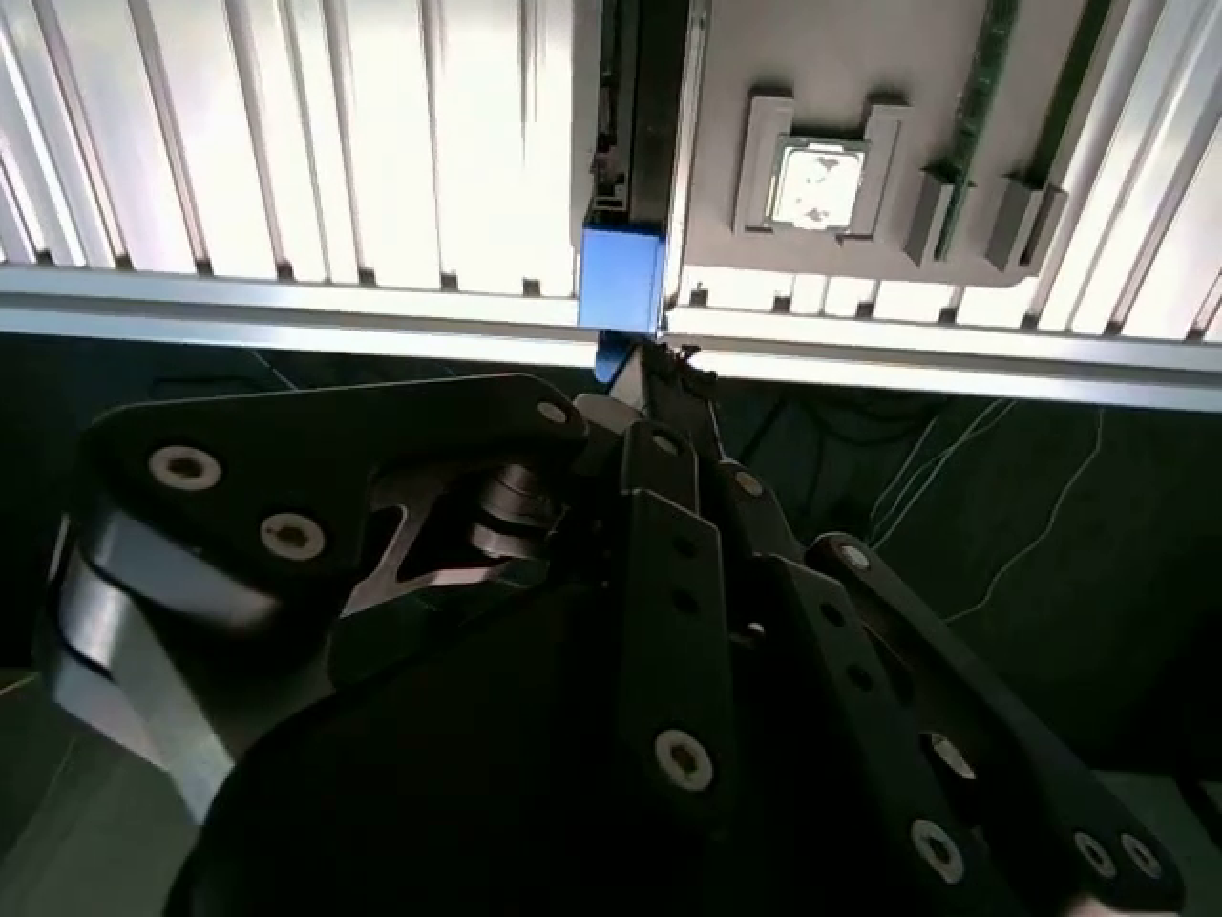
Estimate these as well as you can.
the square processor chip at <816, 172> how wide 3.5 centimetres
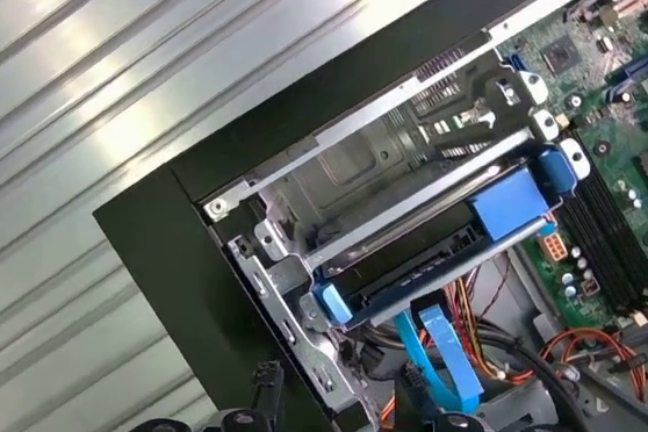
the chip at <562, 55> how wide 2.3 centimetres
